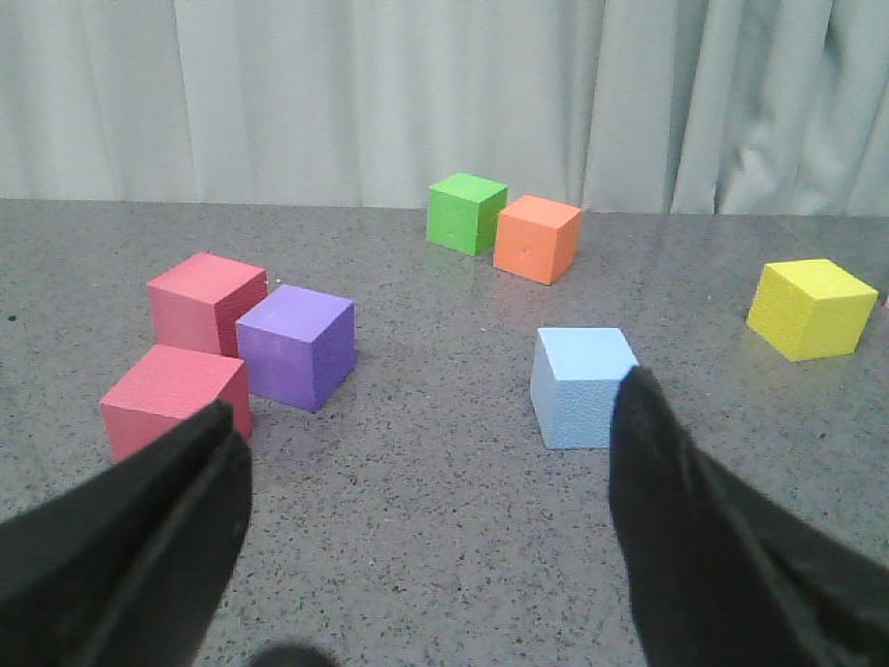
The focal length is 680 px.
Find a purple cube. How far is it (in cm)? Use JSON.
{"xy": [295, 346], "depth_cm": 45.5}
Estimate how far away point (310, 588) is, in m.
0.362
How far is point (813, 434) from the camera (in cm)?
48.4
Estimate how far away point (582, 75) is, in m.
0.739
